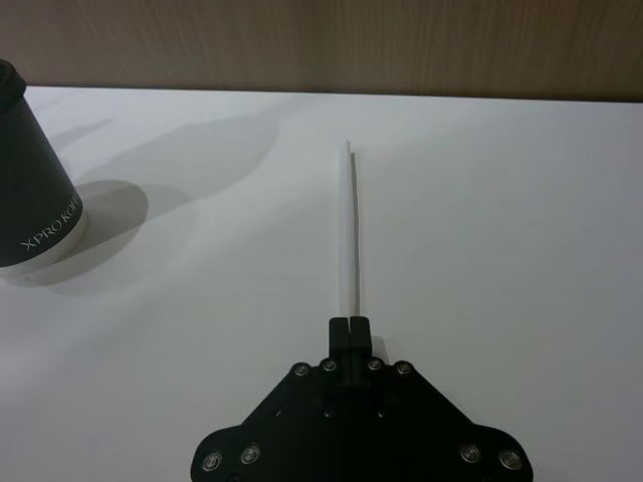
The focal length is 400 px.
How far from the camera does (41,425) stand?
0.171m

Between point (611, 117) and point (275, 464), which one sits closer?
point (275, 464)

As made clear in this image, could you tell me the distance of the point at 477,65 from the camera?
0.965ft

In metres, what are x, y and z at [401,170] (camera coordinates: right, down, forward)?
(0.052, -0.047, 0.263)

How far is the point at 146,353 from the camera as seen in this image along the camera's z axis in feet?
0.622

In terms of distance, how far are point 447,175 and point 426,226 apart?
0.049m

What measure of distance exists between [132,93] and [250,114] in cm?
14.3

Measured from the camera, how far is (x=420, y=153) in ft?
0.897

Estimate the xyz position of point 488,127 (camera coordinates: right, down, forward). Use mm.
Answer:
(120, -83, 286)

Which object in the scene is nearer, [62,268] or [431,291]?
[431,291]

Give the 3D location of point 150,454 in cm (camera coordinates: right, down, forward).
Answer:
(-7.1, 8.7, 15.9)

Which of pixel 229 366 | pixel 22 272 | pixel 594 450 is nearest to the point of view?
pixel 594 450

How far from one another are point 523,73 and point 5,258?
357mm

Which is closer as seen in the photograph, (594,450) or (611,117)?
(594,450)

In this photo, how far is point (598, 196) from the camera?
23.3 cm

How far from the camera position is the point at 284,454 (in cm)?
10.4

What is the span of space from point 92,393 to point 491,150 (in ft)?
0.892

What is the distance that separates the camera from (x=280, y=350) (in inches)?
7.27

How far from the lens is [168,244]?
0.237 m

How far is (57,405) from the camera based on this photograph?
177 mm

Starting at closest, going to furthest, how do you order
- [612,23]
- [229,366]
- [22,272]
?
[229,366] < [22,272] < [612,23]

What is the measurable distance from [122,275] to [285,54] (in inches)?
8.65

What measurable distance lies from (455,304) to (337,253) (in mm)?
68
